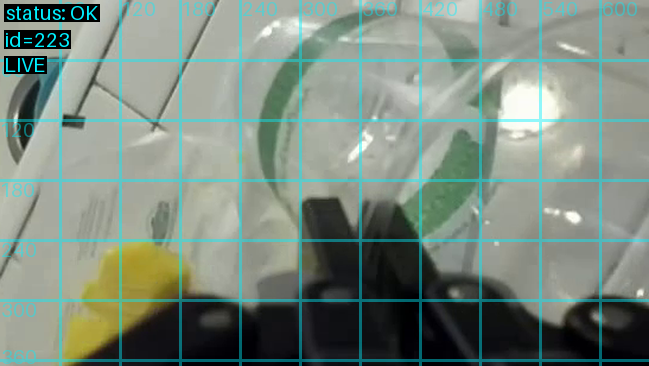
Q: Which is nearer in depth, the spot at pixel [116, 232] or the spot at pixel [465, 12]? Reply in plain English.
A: Should be the spot at pixel [465, 12].
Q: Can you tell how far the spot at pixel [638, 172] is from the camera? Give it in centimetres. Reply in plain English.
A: Depth: 32 cm.
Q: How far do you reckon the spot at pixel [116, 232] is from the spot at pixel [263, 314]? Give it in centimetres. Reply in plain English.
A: roughly 32 cm
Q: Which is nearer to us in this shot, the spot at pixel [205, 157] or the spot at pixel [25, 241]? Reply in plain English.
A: Closer: the spot at pixel [205, 157]
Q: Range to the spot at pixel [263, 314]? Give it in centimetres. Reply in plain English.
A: Approximately 13 cm.
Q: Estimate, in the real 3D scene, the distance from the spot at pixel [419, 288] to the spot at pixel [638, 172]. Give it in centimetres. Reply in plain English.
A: ~21 cm
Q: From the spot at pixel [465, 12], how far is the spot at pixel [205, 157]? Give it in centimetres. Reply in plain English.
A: approx 14 cm
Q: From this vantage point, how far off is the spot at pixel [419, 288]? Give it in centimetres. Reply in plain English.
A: About 14 cm from the camera.
